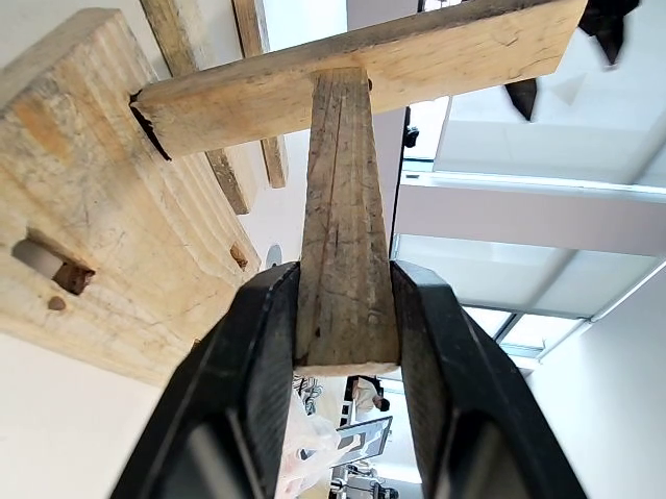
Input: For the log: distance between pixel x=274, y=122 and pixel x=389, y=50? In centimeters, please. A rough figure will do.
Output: about 6 centimeters
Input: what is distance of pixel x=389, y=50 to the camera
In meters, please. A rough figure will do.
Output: about 0.13 meters
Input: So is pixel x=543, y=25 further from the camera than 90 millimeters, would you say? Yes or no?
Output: yes
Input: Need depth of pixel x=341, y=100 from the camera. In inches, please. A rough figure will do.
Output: about 5 inches
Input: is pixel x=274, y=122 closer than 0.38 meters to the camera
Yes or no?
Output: yes
